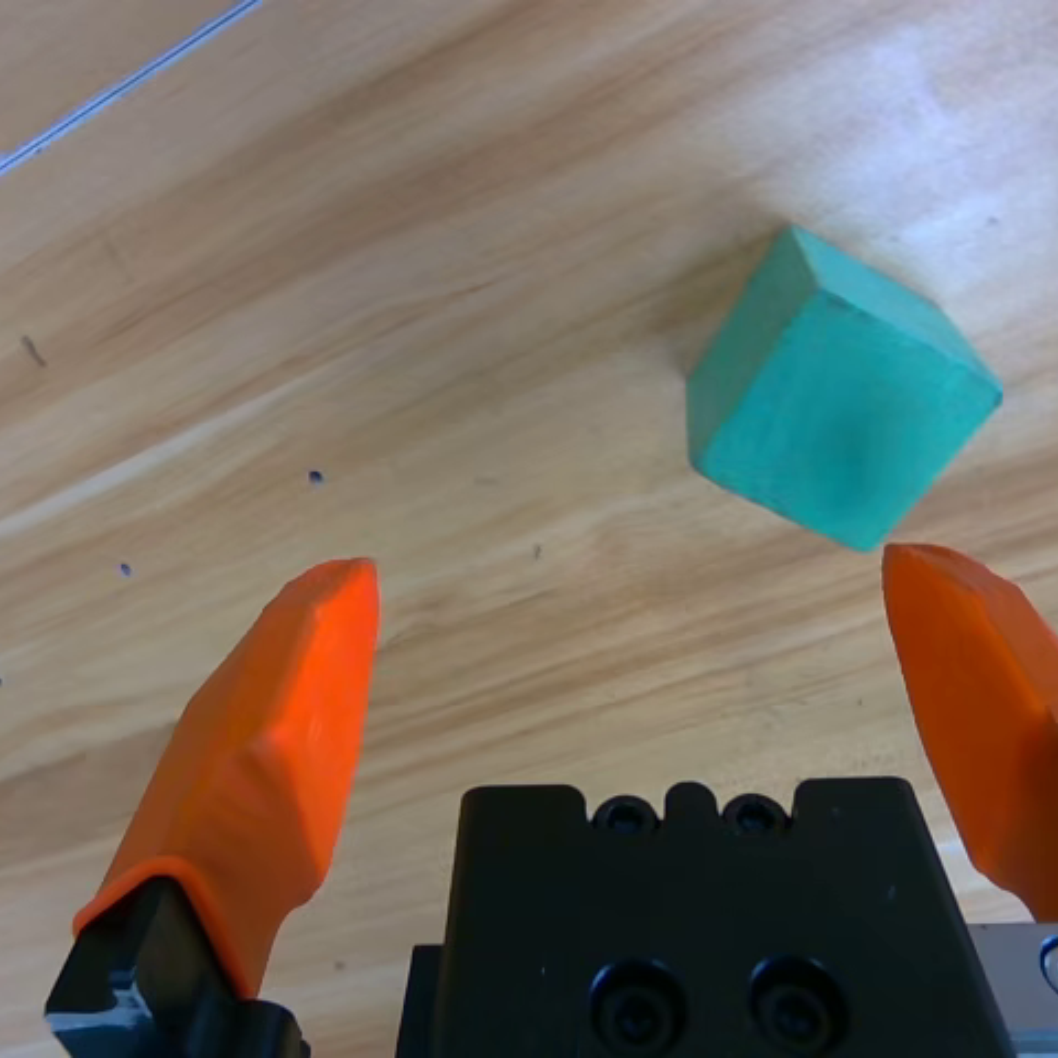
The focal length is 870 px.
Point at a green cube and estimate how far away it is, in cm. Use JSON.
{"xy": [838, 391], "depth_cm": 14.9}
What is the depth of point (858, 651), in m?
0.23
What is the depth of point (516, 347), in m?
0.19
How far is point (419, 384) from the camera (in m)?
0.20
